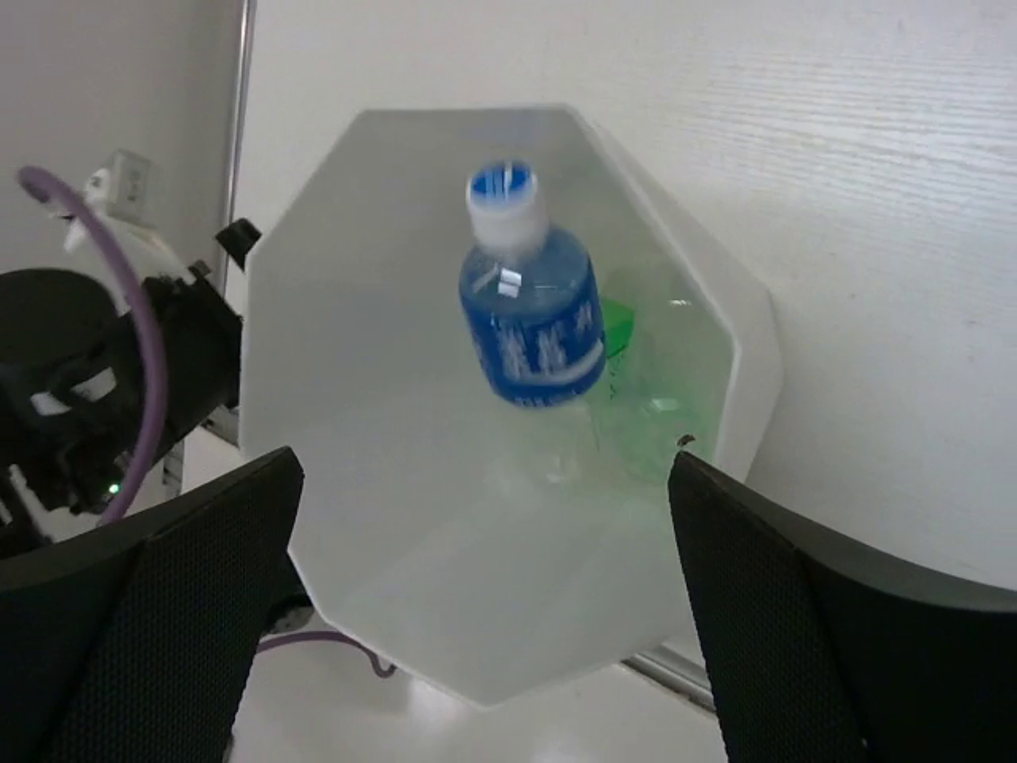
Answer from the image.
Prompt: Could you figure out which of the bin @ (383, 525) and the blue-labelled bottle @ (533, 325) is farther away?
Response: bin

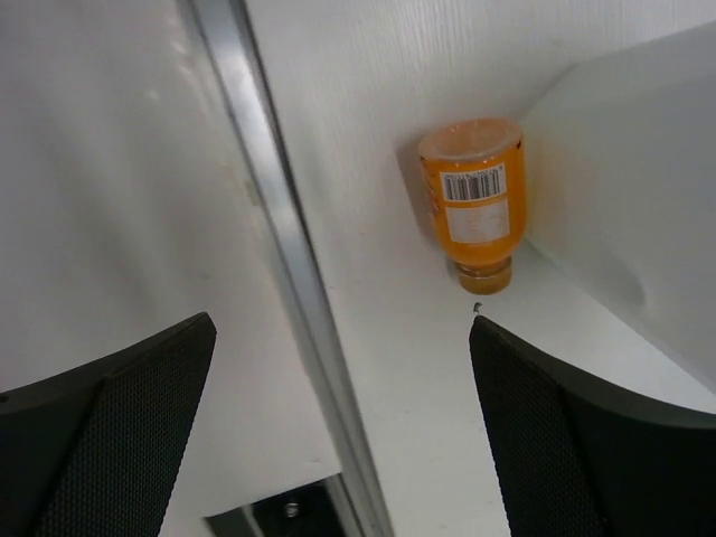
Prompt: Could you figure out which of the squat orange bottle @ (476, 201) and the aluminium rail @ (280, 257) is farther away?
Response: aluminium rail

